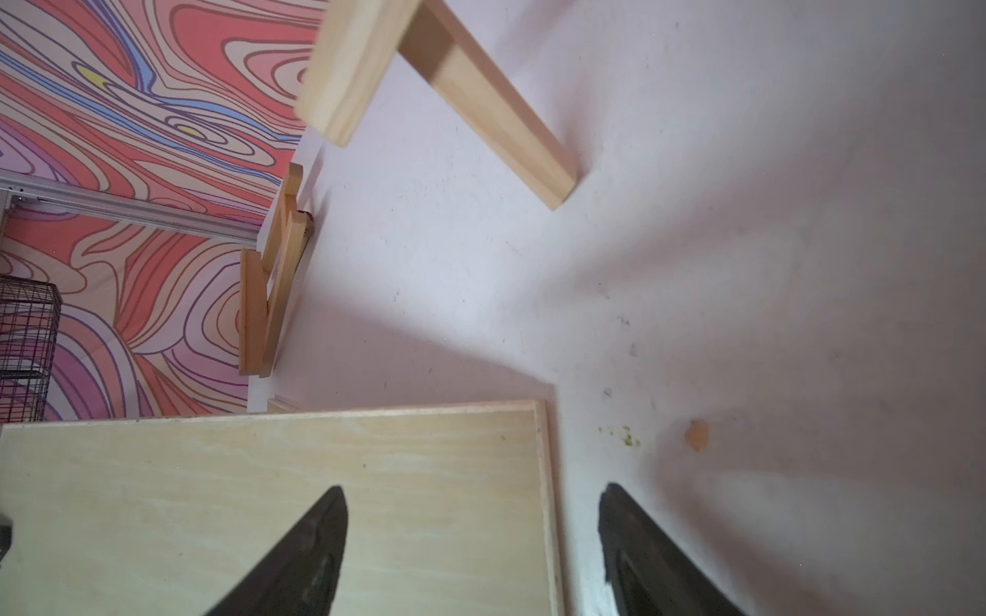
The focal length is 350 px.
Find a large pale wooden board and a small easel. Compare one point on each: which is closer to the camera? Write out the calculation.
Large pale wooden board: pixel (149, 509), depth ≈ 22.8 cm
Small easel: pixel (262, 341), depth ≈ 49.5 cm
Depths: 22.8 < 49.5
Closer: large pale wooden board
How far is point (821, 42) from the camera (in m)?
0.084
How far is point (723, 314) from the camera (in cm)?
9.4
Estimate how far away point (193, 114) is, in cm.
50.9
